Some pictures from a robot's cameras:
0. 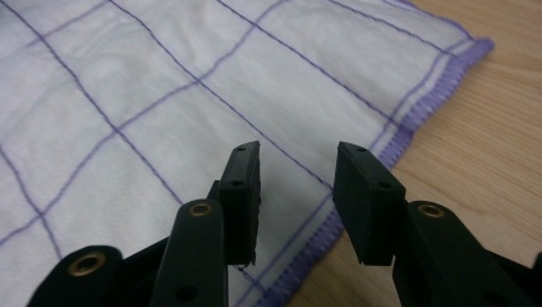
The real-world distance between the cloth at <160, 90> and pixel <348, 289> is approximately 4.9 in.
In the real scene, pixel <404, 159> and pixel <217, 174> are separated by 3.2 in, point to point.
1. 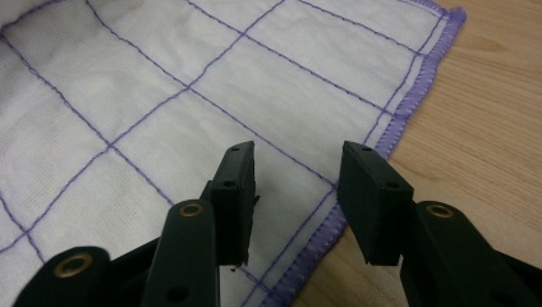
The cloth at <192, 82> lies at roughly 5.7 in from the camera.
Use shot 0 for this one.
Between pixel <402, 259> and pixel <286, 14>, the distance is 5.9 in.
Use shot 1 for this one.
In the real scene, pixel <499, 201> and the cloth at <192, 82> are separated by 5.7 in, point to point.
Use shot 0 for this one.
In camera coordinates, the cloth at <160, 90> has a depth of 5.6 in.
